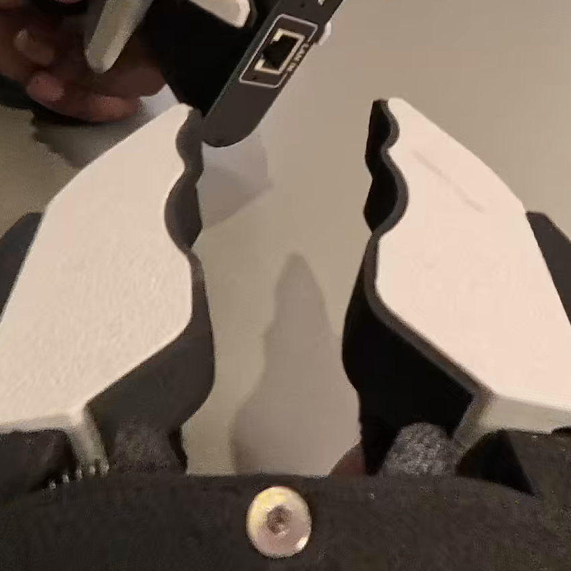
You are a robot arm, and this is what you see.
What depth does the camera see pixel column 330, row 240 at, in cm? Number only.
23.2

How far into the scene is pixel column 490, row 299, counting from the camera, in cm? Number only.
7.9

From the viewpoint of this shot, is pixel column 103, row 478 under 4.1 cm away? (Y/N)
N

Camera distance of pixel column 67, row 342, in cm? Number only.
7.5

